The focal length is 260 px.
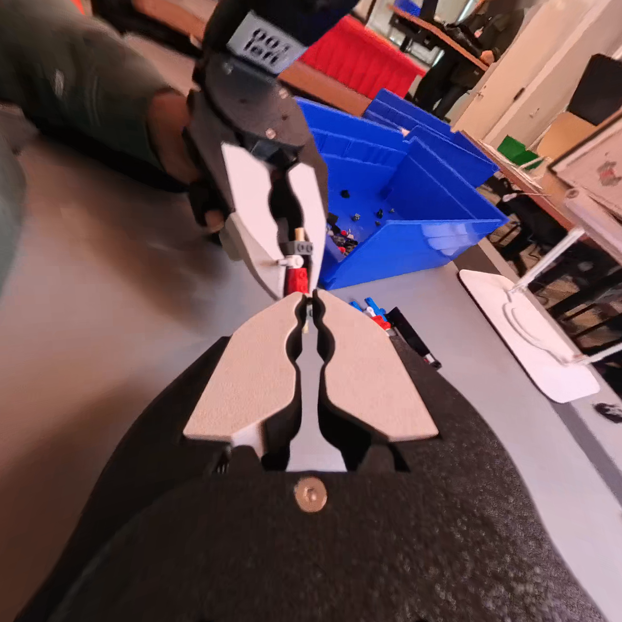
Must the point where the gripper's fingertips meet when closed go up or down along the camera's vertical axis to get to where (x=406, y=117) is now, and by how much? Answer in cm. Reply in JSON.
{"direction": "up", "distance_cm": 49.6}

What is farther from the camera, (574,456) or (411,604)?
(574,456)

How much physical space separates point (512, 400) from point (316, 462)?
256 mm

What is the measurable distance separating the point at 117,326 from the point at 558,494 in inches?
15.72

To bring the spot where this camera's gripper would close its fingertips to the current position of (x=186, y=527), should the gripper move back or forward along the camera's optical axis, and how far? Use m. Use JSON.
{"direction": "back", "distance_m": 0.099}

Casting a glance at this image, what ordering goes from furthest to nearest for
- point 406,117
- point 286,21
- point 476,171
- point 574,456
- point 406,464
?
point 406,117 → point 476,171 → point 574,456 → point 286,21 → point 406,464

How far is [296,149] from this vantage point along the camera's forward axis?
0.598 ft

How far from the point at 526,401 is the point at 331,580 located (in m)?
0.372

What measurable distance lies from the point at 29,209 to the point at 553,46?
19.914 feet

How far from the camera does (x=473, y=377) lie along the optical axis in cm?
29.4

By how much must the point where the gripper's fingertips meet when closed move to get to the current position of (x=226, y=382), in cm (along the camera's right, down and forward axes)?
(-2.5, 2.9, -6.7)

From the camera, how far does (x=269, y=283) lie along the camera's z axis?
0.513ft

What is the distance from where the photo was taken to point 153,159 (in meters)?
0.222

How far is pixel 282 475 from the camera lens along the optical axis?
5.2 centimetres

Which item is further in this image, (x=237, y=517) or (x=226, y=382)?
(x=226, y=382)

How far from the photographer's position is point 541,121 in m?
3.978

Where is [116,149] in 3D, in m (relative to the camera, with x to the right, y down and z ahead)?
(-0.186, -0.154, 0.249)

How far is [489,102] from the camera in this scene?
429.5 cm

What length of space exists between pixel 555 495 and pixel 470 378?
0.386 ft

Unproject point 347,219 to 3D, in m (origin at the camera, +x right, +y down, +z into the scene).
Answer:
(0.054, -0.137, 0.390)

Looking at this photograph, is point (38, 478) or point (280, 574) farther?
point (38, 478)

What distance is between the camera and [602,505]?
25.6cm

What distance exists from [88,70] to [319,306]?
0.267 metres

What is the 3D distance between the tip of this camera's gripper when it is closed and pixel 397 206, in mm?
414

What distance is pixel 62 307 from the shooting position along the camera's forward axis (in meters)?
0.170

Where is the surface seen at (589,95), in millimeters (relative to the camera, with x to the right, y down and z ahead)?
(1476, -1144, 1385)

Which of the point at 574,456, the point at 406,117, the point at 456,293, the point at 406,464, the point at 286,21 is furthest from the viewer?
the point at 406,117
